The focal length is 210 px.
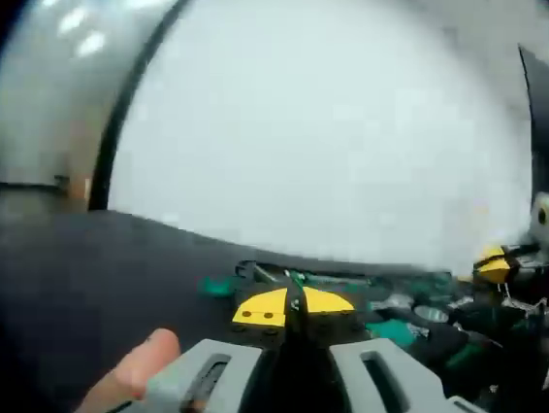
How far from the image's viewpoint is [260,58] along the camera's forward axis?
0.57 metres

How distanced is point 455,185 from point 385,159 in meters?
0.52

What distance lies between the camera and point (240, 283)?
234mm

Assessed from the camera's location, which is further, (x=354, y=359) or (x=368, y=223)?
(x=368, y=223)

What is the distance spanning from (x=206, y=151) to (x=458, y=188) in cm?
117.2

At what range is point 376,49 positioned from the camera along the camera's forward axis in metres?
0.64

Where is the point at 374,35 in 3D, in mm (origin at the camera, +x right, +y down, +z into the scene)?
(455, -806, 629)

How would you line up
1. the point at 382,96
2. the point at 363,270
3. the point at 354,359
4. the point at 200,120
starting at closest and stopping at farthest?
the point at 354,359 → the point at 363,270 → the point at 200,120 → the point at 382,96

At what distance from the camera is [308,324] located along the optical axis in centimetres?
7.1

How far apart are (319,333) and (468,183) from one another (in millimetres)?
1288

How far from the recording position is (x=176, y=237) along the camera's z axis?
45.7 cm

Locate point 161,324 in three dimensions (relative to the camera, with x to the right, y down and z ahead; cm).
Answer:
(-10.4, 10.5, 14.3)

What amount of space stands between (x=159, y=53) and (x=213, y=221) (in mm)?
647

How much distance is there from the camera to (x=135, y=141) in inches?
20.78

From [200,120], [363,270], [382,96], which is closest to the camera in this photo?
[363,270]

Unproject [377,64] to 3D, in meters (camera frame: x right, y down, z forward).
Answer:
(0.428, -0.603, 0.639)

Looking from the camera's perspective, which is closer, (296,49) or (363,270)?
(363,270)

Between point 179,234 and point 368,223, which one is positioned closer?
point 179,234

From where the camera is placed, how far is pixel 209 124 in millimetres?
566

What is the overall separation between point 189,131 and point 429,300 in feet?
2.33

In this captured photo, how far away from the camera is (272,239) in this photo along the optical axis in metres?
0.62

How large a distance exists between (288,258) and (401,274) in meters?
0.30

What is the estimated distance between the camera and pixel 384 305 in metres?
0.22
